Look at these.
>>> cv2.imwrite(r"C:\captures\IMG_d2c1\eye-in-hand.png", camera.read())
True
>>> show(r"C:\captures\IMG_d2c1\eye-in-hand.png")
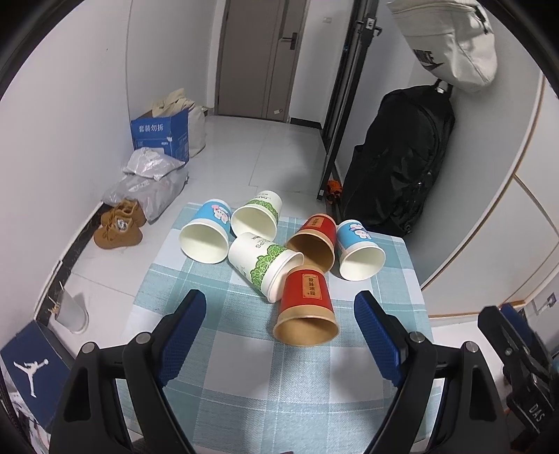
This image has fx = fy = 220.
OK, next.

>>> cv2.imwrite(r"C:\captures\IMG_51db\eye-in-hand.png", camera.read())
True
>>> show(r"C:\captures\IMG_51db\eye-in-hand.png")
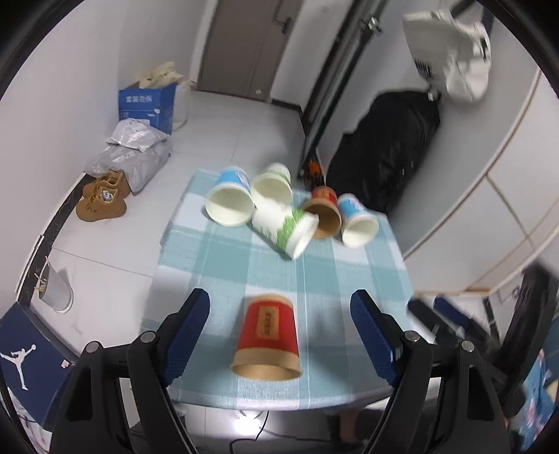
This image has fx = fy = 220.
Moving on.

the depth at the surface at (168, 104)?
Estimated at 0.924 m.

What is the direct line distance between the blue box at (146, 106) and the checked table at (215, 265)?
roughly 1.084 m

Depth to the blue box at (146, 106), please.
Looks like 0.812 m.

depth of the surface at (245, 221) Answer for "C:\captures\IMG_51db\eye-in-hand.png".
Maybe 0.324 m.

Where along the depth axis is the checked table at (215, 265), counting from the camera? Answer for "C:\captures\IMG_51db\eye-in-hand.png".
The depth is 0.273 m.

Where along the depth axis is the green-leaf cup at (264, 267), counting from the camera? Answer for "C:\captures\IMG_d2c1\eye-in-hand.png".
The green-leaf cup at (264, 267) sits about 0.239 m away.

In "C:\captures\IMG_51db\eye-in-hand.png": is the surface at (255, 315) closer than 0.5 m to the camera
yes

